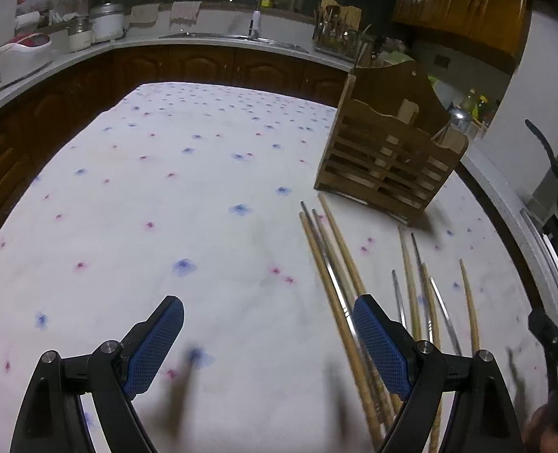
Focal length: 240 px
From the lens, the surface at column 270, row 74 is about 105.4 cm away.
In this photo, of the surface at column 285, row 316 and the surface at column 349, row 66, the more distant one is the surface at column 349, row 66.
Along the camera's viewing axis, the surface at column 403, row 354 is 6.8 cm out.
The nearer to the camera, of the surface at column 193, row 380 and the surface at column 254, row 255, is the surface at column 193, row 380.
The distance from the camera to the surface at column 186, row 359 is 12.9 cm.
